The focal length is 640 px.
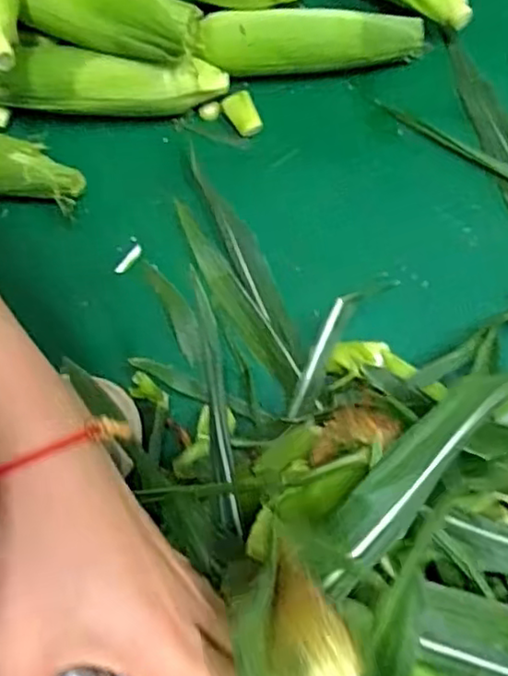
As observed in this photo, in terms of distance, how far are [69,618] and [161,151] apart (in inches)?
17.84

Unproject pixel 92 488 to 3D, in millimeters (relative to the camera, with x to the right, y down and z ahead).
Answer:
(-60, 56, 244)

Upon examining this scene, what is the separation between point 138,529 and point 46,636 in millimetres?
49

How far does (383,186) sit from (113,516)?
398 millimetres

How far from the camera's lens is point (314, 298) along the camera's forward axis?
53.0 cm

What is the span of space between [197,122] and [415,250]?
9.16 inches

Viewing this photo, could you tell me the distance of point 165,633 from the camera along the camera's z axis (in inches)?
9.33

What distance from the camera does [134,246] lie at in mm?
559

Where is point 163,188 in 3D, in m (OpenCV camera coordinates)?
(-0.081, -0.136, 0.579)

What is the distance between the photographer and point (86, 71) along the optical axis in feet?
1.782

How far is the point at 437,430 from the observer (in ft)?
1.073

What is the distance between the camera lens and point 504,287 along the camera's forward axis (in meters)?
0.516

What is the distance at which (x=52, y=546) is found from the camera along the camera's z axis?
0.744 feet

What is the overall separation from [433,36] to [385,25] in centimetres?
5.3

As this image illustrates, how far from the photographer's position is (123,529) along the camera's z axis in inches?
9.75

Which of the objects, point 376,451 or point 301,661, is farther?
point 376,451

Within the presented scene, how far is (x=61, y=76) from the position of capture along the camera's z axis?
0.551 metres

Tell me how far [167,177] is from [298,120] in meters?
0.129

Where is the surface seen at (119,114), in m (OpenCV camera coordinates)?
(-0.120, -0.201, 0.576)
